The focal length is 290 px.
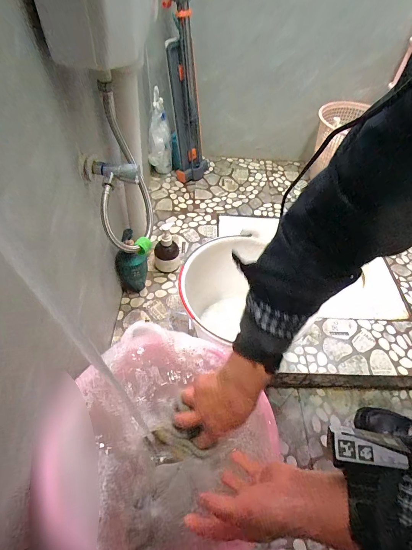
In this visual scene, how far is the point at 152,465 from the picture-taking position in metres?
0.412

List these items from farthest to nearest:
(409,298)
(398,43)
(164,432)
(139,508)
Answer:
(398,43), (409,298), (164,432), (139,508)

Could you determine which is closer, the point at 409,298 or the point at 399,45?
the point at 409,298

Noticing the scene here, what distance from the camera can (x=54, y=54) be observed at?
0.431 m

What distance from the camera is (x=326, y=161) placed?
1.130 m

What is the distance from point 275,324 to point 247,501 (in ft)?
0.587

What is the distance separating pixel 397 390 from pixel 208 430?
631 mm

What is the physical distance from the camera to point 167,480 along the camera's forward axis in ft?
1.301

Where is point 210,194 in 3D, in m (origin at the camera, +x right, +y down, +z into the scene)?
(0.018, -0.312, 1.130)

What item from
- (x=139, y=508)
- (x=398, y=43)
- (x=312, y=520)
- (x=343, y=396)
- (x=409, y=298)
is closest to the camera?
(x=312, y=520)

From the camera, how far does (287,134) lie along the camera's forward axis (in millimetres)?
1220

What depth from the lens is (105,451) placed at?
421 millimetres

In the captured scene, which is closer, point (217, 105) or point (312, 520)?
point (312, 520)

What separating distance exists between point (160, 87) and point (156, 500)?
1.048 m

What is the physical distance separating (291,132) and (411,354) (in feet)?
3.075

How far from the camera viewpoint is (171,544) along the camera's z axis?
37.3 cm

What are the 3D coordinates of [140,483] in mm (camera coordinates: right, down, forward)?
(-89, 282, 396)

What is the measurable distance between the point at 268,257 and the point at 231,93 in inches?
43.67

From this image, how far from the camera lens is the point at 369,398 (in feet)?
2.464

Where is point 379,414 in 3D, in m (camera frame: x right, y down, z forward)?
(0.423, 0.338, 0.712)

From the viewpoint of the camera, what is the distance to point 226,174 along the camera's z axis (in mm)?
1207

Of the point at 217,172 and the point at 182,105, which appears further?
the point at 217,172

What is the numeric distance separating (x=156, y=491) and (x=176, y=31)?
110.6cm
